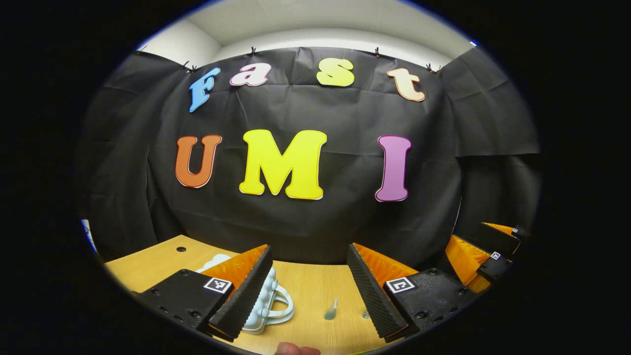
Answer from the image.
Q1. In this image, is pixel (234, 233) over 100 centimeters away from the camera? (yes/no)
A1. No.

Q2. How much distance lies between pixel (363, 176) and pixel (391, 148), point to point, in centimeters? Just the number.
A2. 17

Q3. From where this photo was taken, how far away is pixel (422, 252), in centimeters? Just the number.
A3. 53

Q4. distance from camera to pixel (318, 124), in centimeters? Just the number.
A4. 57

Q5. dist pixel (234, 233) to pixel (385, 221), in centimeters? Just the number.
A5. 64

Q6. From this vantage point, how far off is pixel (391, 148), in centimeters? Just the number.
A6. 56

